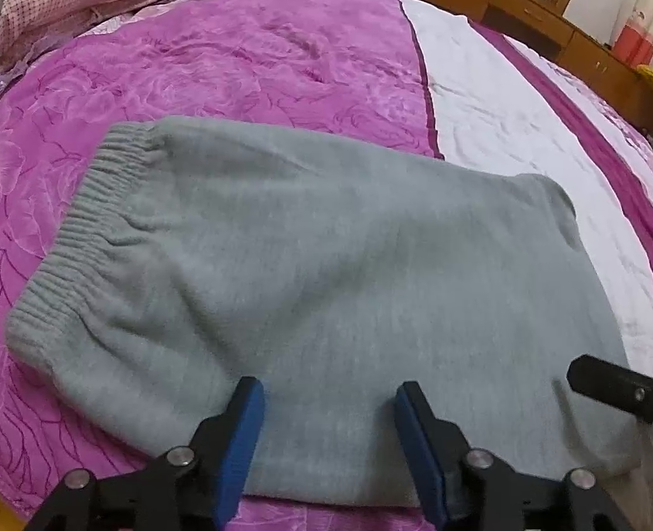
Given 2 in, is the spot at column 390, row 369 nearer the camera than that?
no

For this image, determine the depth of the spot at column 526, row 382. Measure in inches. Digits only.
5.3

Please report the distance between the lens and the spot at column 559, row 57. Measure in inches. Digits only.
69.1

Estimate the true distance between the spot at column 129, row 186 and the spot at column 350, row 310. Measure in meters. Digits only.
0.107

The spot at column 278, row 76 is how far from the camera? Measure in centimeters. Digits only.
29.9

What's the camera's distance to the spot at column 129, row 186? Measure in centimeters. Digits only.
13.6

